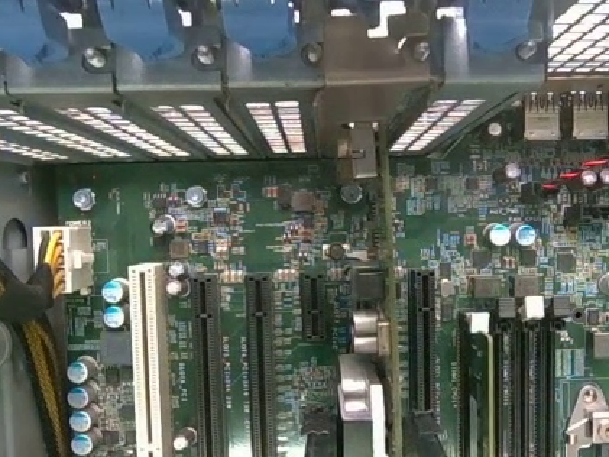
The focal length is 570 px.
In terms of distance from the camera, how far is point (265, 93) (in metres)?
0.114

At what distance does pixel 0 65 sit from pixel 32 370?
13.1cm

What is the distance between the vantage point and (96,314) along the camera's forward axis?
219 mm

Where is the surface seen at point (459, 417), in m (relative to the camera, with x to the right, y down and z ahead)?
(0.060, 0.073, 0.215)

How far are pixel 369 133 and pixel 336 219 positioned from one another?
0.074 metres

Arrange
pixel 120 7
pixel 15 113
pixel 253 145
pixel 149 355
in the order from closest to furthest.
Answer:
pixel 120 7 → pixel 15 113 → pixel 253 145 → pixel 149 355

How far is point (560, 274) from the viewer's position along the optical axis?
21.4 cm

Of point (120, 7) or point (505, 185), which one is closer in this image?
point (120, 7)

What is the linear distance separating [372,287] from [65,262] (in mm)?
105

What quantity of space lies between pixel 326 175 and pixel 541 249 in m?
0.088

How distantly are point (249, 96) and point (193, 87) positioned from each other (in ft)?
0.038

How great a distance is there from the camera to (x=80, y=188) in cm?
22.0

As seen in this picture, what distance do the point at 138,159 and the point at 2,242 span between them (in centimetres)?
5.3

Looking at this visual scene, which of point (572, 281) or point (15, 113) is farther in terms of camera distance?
point (572, 281)

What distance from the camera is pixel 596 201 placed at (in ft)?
0.698

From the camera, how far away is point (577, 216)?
212mm

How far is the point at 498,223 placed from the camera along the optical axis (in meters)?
0.215

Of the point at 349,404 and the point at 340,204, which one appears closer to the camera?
the point at 349,404

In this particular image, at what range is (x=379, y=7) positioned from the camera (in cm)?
10.6

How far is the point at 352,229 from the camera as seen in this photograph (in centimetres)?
21.7

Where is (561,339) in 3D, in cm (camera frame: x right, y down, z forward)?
(10.1, 4.3, 21.4)

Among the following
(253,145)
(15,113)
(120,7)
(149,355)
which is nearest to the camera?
(120,7)

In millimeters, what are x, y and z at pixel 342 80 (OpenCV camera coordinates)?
(7, -27, 106)
